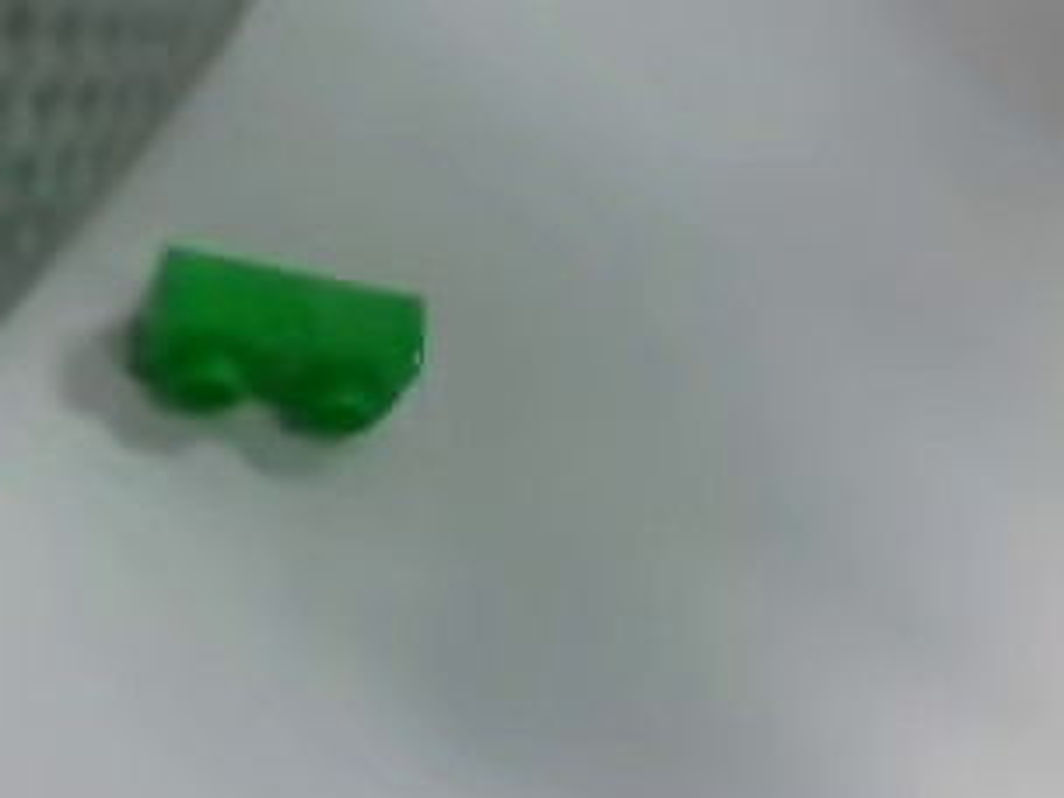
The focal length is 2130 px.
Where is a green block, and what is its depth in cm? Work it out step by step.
Pixel: (229, 334)
Opposite edges: (139, 322), (414, 374)
Size in pixels = sqrt((414 - 139)**2 + (374 - 322)**2) = 280 px
Actual size ~ 3.2 cm
Distance = focal length * actual size / size in pixels = 2130 * 3.2 / 280 = 24.3 cm
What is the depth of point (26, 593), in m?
0.234
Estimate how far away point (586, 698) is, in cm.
24.8
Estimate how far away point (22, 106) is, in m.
0.172
